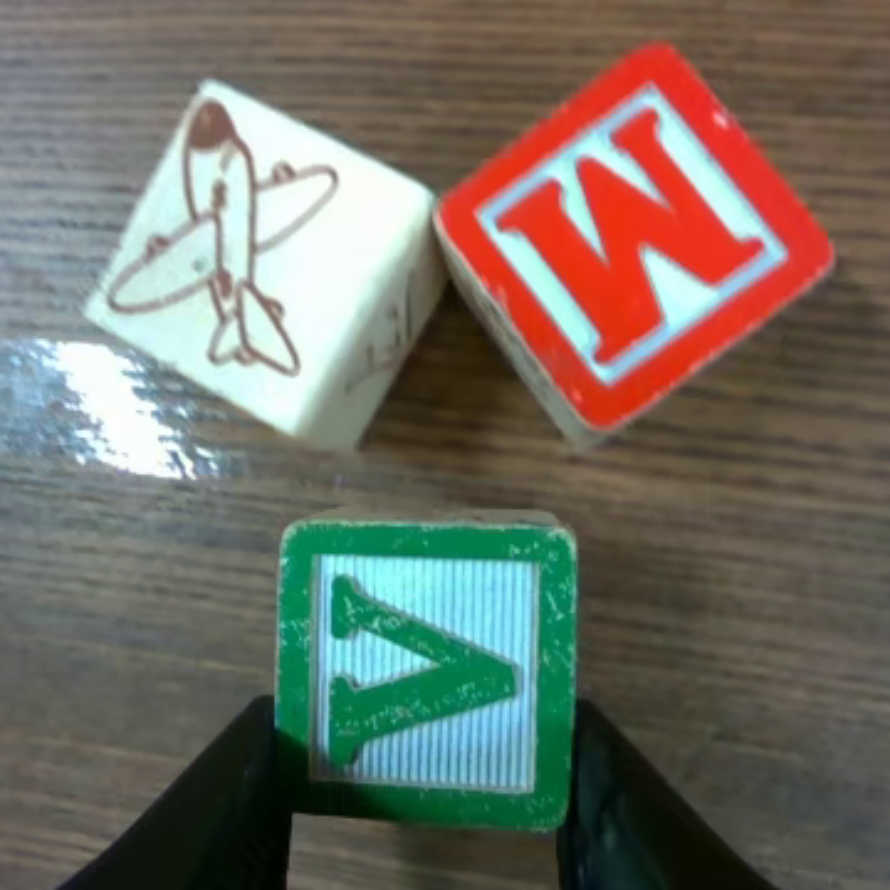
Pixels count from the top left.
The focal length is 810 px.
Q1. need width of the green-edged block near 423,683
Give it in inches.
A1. 1.2 in

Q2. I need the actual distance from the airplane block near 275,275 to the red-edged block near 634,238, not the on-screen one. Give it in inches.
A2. 1.5 in

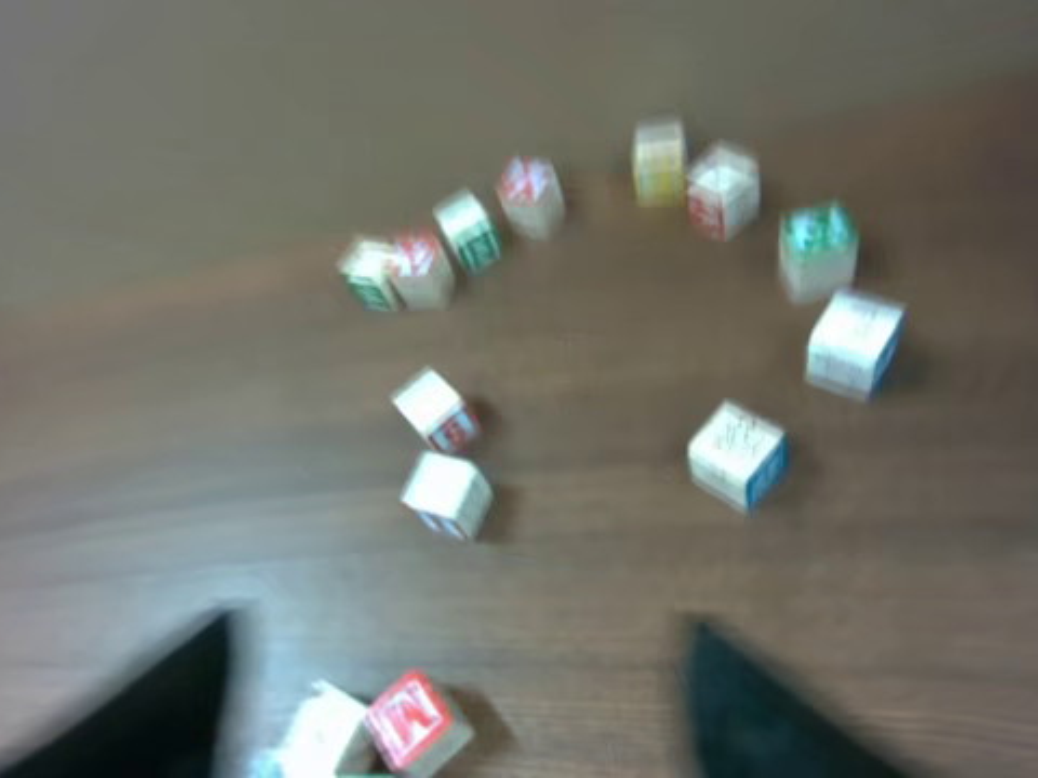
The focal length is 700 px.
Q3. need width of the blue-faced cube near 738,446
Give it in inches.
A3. 1.6 in

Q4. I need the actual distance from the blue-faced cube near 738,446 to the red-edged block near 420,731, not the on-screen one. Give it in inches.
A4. 7.2 in

